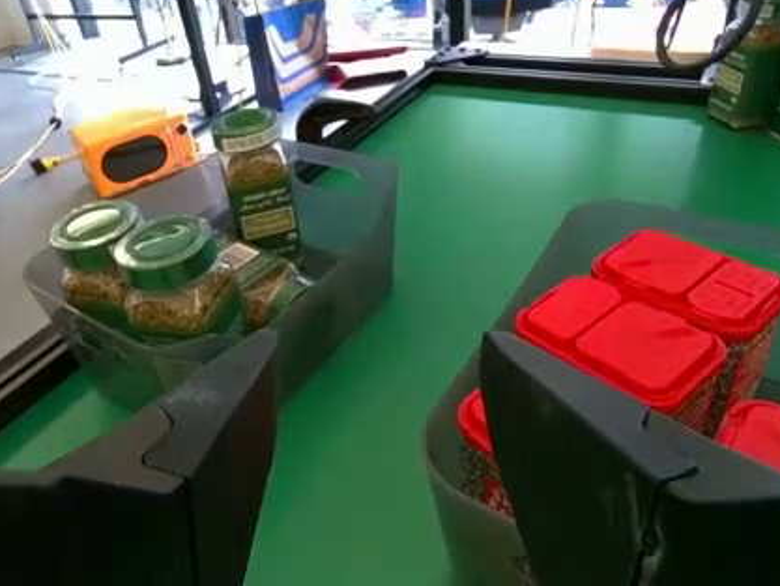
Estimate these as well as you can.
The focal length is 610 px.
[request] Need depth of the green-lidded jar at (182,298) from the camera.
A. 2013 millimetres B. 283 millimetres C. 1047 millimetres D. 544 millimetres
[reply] B
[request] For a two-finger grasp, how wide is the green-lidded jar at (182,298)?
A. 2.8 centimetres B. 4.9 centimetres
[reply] B
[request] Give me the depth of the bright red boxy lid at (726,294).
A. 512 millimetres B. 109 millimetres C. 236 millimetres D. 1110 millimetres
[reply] C
